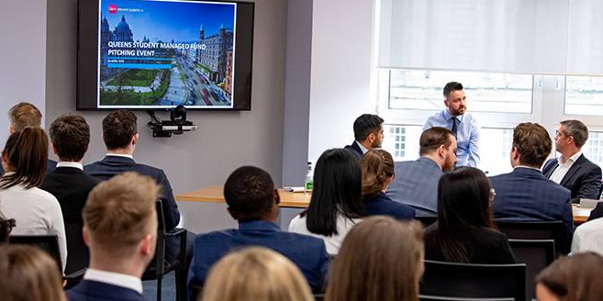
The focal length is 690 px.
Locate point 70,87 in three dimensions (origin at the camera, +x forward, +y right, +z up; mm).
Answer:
(6336, -2115, 575)

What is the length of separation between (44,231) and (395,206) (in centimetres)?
166

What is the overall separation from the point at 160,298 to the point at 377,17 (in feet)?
11.6

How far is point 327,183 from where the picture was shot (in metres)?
3.12

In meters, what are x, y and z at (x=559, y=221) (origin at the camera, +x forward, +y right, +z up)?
(3.44, 1.29, -0.36)

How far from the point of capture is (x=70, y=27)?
6289mm

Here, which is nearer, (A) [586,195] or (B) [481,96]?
(A) [586,195]

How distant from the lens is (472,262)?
2.77 meters

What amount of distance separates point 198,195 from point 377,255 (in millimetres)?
3438

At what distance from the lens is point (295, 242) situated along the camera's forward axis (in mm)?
2475

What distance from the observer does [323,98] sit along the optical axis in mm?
6357

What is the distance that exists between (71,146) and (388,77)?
3.92m

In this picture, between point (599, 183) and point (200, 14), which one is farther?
point (200, 14)

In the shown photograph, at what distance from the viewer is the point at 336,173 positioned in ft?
10.2

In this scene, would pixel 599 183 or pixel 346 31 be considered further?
pixel 346 31

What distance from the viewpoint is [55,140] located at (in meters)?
3.62

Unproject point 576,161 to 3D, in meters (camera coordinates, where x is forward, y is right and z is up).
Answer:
(5.27, 2.12, -0.08)

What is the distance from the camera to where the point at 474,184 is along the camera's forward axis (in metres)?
2.81

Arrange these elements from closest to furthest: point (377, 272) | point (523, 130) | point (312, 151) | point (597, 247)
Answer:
1. point (377, 272)
2. point (597, 247)
3. point (523, 130)
4. point (312, 151)

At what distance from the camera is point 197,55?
21.3 ft

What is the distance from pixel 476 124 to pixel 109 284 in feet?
17.2

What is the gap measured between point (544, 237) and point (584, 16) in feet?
12.8

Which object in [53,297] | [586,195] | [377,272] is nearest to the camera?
[53,297]
